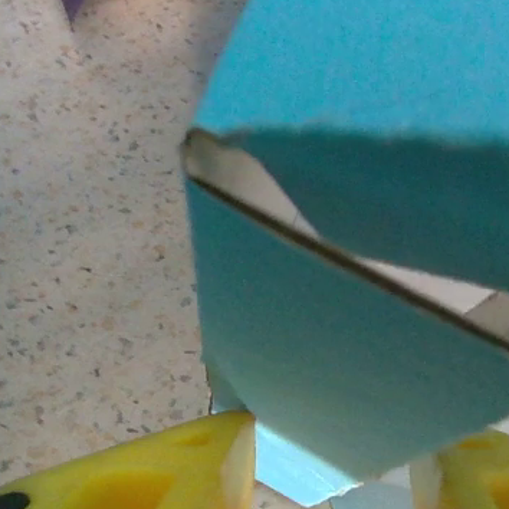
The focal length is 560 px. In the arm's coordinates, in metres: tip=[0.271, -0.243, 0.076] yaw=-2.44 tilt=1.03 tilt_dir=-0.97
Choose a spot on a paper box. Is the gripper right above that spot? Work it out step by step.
Paper box: pixel (407, 125)
Going straight down, the gripper lands at: (331, 442)
Offset right in the image: about -0.005 m (as if seen from straight overhead; perspective puts the point's pixel right of the landing spot)
Offset up in the image: about 0.013 m
Image right, in the arm's axes = (cos(yaw), sin(yaw)) = (cos(-2.44), sin(-2.44)) = (-0.764, -0.645)
Image up, in the arm's axes = (-sin(yaw), cos(yaw)) = (0.645, -0.764)
Move = offset right * image right + offset up * image up = -0.005 * (-0.764, -0.645) + 0.013 * (0.645, -0.764) = (0.012, -0.007) m
Target = tip + move = (0.271, -0.243) + (0.012, -0.007) = (0.283, -0.250) m
Length of the move = sqrt(0.012^2 + (-0.007)^2) = 0.014 m
Lined up (within 0.02 m)? 0.014 < 0.02, so yes
